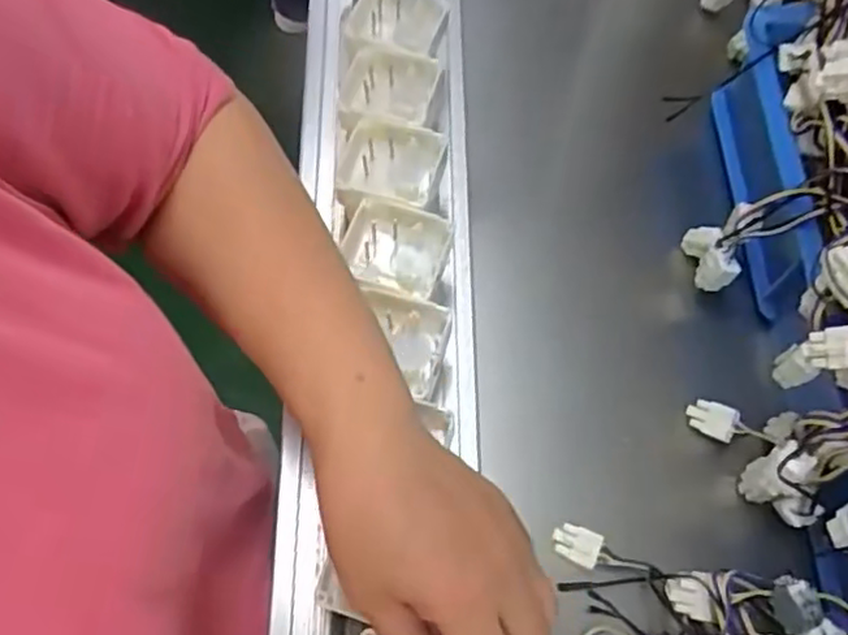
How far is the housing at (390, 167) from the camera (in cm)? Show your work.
Edge pixels: (341, 149), (437, 171)
Real size ≈ 5.4 cm
Size in the image = √((437 − 341)² + (171 − 149)²) = 98 px
Focal length ≈ 730 px
Distance = focal length × real size / size in the image = 730 × 5.4 / 98 = 40.2 cm
